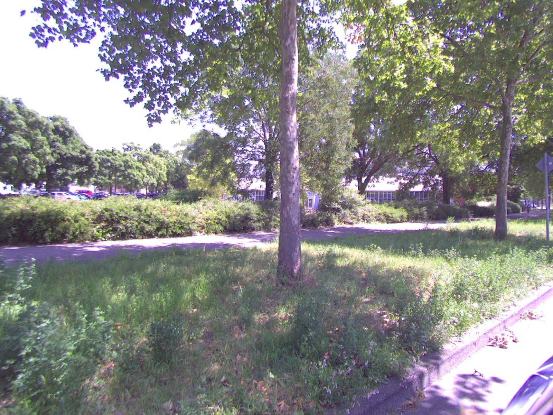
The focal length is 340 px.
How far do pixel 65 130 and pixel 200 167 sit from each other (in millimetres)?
22699

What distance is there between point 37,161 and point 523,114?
3445cm

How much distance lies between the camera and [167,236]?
1190cm

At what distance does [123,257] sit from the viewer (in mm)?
7199

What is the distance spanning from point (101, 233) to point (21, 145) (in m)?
22.8

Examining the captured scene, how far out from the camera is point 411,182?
41.4 m

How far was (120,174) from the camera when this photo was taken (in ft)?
175

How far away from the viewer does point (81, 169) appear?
36.9 meters

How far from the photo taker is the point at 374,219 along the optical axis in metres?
21.4

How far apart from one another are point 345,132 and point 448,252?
12912mm

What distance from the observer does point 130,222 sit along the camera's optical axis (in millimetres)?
10985

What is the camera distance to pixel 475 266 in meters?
6.67

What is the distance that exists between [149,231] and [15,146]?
23.6 metres

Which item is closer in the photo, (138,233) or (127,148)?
(138,233)

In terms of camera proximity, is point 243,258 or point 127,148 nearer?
point 243,258

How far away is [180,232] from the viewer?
12.2 meters

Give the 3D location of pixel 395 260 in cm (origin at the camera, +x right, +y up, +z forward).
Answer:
(259, -111, 755)

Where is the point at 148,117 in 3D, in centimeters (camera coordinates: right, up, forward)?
(-268, 180, 708)

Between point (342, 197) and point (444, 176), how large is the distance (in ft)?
78.8

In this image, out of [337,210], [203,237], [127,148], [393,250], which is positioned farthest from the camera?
[127,148]

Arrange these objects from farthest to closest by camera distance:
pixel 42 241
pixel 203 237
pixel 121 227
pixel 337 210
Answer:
pixel 337 210
pixel 203 237
pixel 121 227
pixel 42 241

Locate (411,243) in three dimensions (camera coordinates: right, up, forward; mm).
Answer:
(4124, -1069, 10614)

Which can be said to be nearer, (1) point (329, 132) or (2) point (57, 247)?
(2) point (57, 247)
